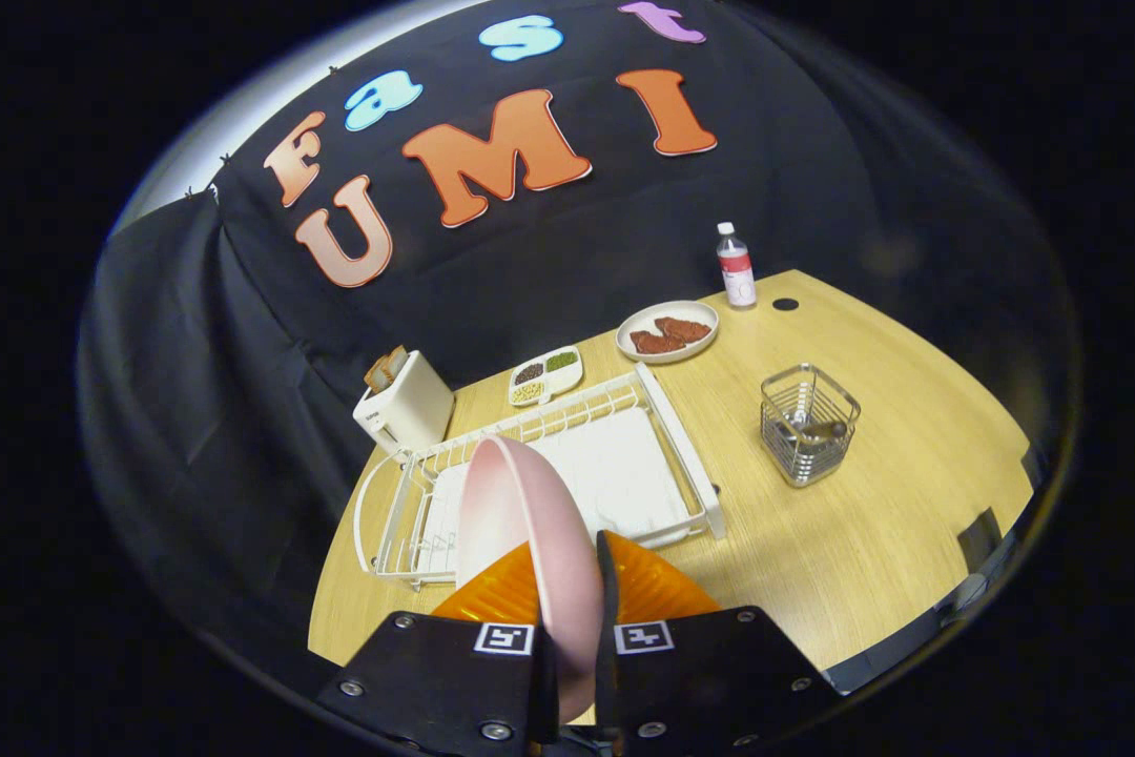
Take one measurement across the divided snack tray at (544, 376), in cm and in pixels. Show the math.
True span ≈ 16.2 cm
Opposite edges: (508, 393), (583, 362)
Span in pixels = √((583 - 508)² + (393 - 362)²) = 81 px
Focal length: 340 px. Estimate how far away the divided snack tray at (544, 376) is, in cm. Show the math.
Distance from the camera = focal length × true span / span in pixels = 340 × 16.2 / 81 = 68.0 cm
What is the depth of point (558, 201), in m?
0.613
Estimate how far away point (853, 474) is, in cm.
26.9
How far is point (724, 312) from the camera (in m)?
0.657
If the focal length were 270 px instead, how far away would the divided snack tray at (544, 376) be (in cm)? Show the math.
Distance from the camera = focal length × true span / span in pixels = 270 × 16.2 / 81 = 54.0 cm
